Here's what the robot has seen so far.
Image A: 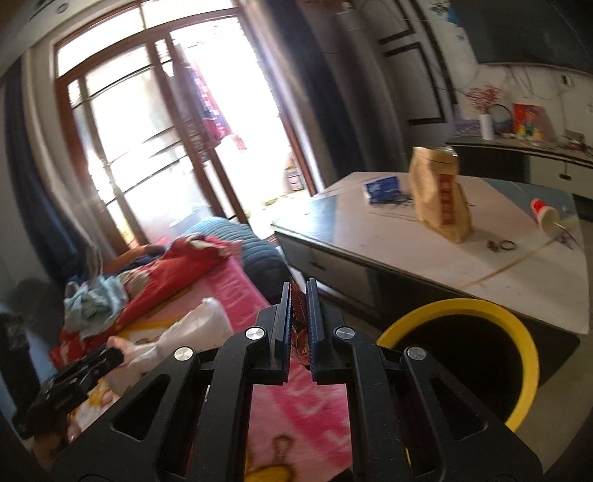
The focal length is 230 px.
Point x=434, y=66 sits 1.31 metres from the camera.
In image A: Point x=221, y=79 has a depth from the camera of 1.89 metres.
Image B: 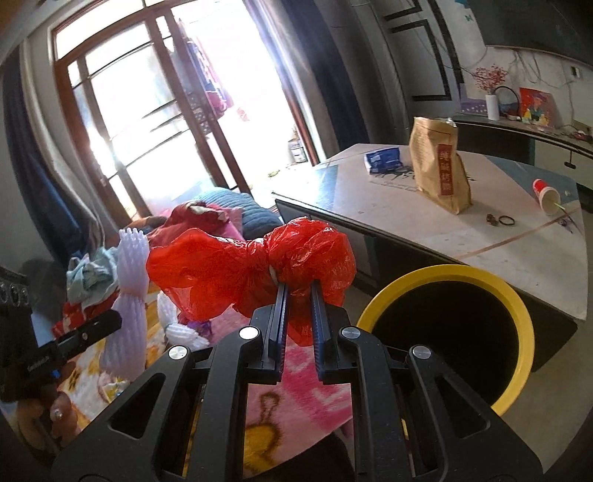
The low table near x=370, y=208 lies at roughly 0.70 metres from the camera.
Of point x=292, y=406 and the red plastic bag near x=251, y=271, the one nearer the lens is the red plastic bag near x=251, y=271.
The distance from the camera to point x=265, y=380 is 0.07 metres.
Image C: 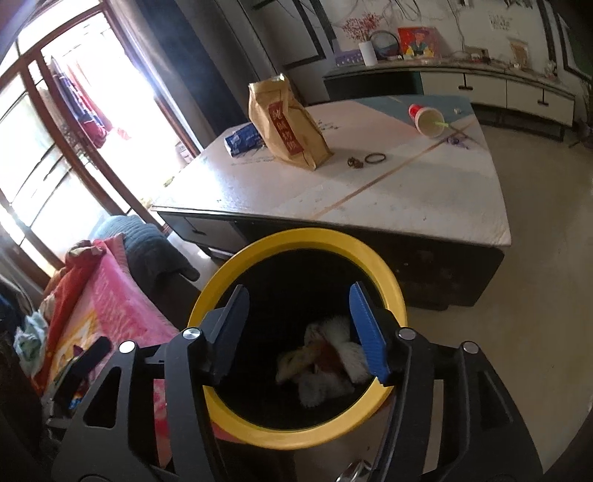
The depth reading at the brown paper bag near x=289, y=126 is 0.48 metres.
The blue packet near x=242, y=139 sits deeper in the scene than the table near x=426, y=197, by 0.48 metres.
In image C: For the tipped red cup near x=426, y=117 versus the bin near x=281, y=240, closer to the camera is the bin.
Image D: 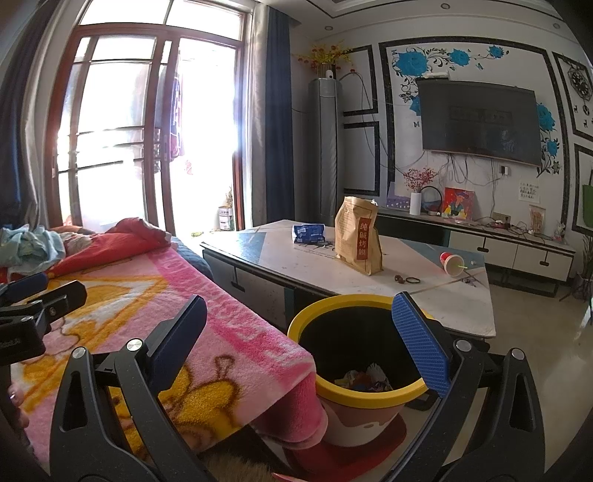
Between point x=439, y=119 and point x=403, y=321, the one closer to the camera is point x=403, y=321.
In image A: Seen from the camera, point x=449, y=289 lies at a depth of 0.42 metres.
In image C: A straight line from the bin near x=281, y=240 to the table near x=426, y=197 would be 0.27 metres long.
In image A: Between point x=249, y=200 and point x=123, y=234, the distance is 1.57 metres.
